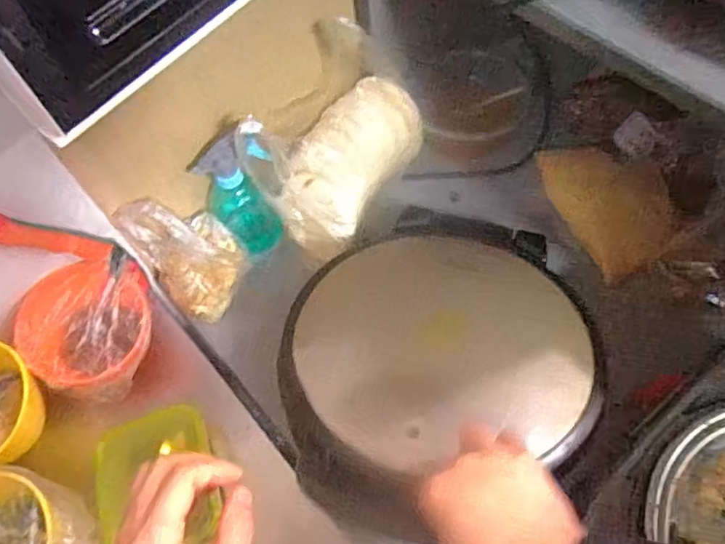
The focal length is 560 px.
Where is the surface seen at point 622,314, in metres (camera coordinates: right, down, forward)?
(0.313, 0.051, 0.680)

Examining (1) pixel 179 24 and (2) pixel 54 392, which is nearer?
(1) pixel 179 24

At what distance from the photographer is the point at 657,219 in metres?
0.69

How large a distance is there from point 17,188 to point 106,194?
0.321 feet

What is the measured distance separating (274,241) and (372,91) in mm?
234

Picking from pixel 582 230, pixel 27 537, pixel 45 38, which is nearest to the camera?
pixel 45 38

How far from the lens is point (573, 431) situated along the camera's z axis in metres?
0.49

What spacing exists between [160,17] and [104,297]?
1.121 ft

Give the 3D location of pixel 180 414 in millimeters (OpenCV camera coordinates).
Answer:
(-194, 153, 601)

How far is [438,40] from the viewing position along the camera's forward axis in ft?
2.40

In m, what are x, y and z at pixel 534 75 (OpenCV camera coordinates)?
(0.229, -0.261, 0.749)

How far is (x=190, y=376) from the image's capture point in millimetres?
765

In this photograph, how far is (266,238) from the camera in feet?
2.48

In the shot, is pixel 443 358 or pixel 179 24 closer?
pixel 179 24

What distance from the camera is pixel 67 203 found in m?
0.59

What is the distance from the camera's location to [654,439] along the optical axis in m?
0.45

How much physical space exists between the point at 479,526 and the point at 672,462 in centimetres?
19.4

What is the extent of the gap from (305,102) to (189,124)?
0.480ft

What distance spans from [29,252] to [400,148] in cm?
44.5

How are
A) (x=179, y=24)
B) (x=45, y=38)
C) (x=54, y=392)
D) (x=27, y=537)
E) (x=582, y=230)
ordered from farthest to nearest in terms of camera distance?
(x=582, y=230) > (x=54, y=392) > (x=27, y=537) > (x=179, y=24) > (x=45, y=38)

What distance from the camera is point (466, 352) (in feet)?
1.78

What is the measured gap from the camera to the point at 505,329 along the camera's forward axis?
553 mm

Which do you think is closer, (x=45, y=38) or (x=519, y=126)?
(x=45, y=38)
